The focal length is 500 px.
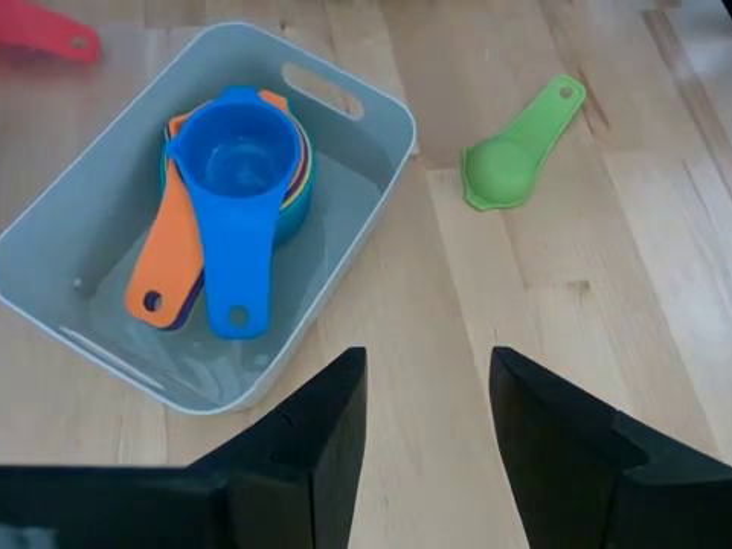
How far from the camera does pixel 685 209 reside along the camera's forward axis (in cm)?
36.4

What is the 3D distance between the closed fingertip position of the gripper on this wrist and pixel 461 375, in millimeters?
207

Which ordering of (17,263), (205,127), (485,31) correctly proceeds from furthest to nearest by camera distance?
(485,31) → (205,127) → (17,263)

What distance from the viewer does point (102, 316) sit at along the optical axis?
0.983 feet

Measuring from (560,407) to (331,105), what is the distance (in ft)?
0.874

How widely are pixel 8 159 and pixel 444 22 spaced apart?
340 mm

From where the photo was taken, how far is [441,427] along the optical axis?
29.4 cm

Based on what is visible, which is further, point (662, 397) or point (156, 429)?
point (662, 397)

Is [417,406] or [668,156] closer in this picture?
[417,406]

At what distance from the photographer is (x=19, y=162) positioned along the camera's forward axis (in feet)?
1.095

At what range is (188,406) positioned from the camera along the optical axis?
22.5cm

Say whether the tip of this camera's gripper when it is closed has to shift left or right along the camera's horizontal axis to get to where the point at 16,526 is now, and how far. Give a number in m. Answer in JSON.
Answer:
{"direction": "left", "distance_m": 0.040}

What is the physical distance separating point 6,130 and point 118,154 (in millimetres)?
138

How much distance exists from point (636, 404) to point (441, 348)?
0.428 feet

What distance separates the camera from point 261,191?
0.282 meters

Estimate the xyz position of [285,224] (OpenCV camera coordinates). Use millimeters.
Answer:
(-46, -28, 287)

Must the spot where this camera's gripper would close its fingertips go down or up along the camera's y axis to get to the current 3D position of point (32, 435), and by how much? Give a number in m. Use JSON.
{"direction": "down", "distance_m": 0.069}

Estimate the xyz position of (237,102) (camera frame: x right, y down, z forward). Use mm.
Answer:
(-71, -95, 277)

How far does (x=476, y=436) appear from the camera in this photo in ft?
0.963

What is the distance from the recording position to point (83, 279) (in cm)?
29.4

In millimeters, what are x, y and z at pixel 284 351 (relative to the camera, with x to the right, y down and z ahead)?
(-41, 39, 252)

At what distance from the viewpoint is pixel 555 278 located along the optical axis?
33.5 centimetres

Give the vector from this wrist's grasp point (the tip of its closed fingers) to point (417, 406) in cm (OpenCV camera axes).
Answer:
(1.7, 6.0, 18.8)

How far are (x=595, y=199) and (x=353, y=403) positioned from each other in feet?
1.108

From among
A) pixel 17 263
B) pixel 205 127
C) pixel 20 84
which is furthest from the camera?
pixel 20 84

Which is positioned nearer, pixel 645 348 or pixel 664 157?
pixel 645 348

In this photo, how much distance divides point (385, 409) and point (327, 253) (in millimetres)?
106
